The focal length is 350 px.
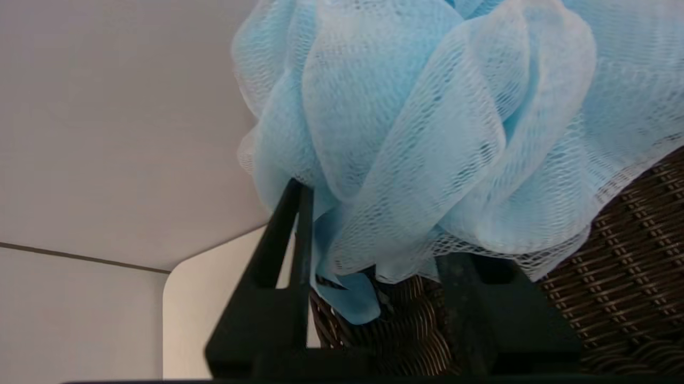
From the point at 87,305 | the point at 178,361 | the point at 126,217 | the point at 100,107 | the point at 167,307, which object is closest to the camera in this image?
the point at 100,107

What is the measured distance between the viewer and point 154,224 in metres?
0.268

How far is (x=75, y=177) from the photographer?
200 millimetres

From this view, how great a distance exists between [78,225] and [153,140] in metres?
0.114

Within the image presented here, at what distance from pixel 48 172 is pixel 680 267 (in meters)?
0.349

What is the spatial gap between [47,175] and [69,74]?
8.2 centimetres

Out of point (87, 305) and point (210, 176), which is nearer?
point (210, 176)

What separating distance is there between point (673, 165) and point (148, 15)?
0.915ft

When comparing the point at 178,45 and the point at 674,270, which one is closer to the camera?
the point at 178,45

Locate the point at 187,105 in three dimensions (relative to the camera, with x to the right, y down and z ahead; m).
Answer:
(-0.078, -0.045, 0.173)

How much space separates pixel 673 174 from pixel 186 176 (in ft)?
0.959

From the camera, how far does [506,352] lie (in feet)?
0.239

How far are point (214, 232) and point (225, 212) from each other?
37 millimetres

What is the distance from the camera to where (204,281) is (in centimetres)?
32.2

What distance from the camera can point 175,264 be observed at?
346 mm

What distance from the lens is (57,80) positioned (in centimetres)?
14.5

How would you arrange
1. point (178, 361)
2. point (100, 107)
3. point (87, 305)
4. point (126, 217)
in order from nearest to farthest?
point (100, 107), point (126, 217), point (87, 305), point (178, 361)

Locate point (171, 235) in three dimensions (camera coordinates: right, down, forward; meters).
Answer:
(-0.144, 0.035, 0.291)

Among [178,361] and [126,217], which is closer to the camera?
[126,217]

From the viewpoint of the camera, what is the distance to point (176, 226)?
28.0 centimetres

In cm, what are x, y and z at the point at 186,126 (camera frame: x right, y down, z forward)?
(-8.3, -3.7, 18.5)

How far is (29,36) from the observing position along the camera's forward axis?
0.127 m

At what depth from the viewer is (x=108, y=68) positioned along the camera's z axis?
0.145 metres
